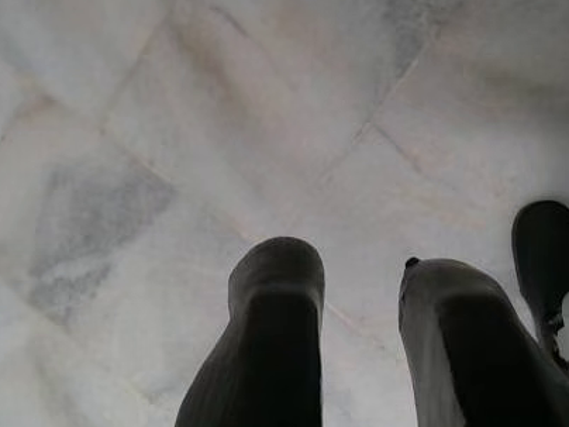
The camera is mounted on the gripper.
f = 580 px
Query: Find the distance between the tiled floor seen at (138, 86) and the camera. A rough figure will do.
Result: Around 72cm
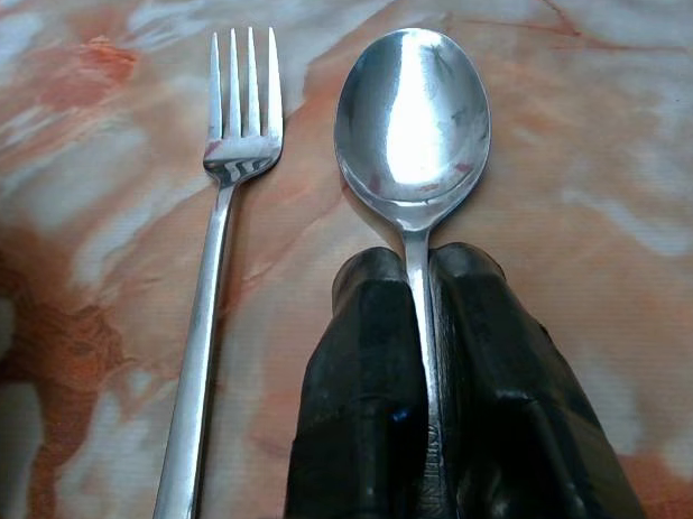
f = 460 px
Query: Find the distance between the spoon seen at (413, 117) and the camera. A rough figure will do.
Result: Around 13cm
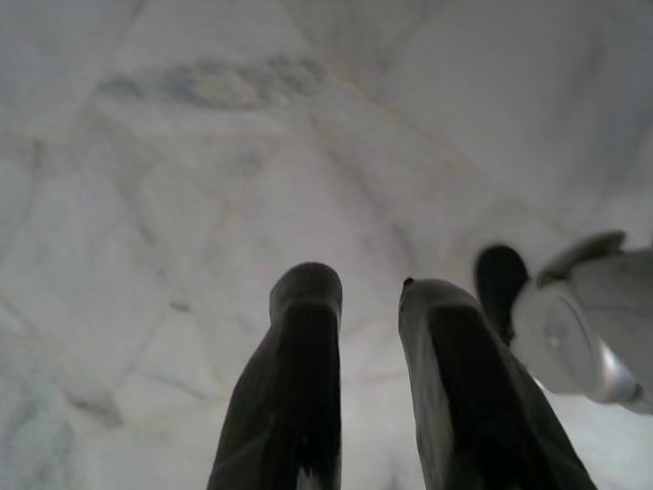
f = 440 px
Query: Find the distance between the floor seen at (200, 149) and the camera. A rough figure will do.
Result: Around 70cm
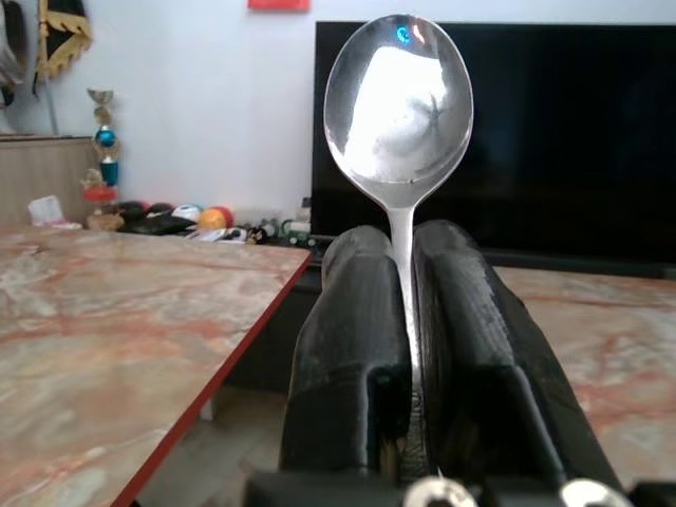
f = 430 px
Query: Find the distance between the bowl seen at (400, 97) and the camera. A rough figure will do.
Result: Around 11cm
